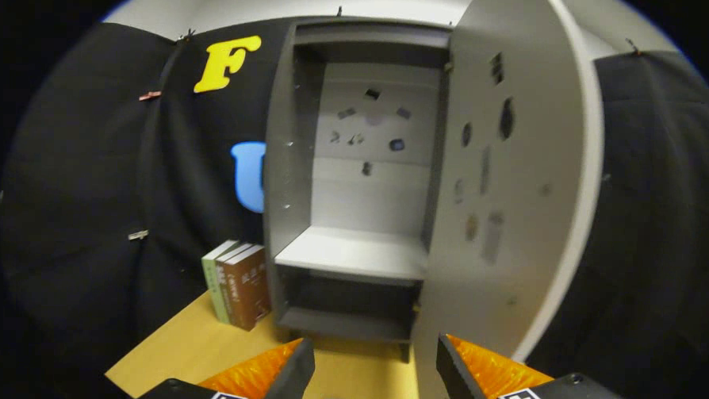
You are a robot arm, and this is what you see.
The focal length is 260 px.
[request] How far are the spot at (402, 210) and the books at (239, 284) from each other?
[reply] roughly 53.9 centimetres
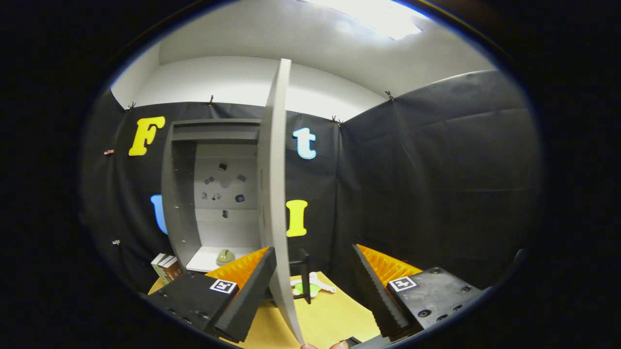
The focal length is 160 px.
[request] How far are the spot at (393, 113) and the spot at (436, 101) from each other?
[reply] roughly 30.1 centimetres
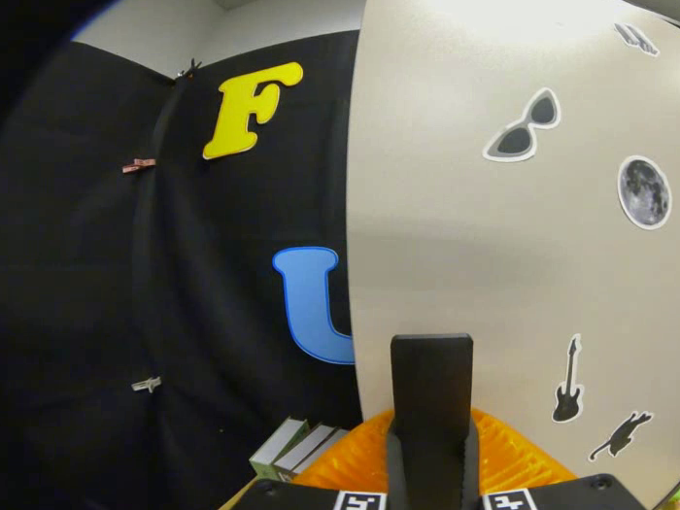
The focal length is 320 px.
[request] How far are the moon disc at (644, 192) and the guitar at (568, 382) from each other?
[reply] roughly 14.4 centimetres
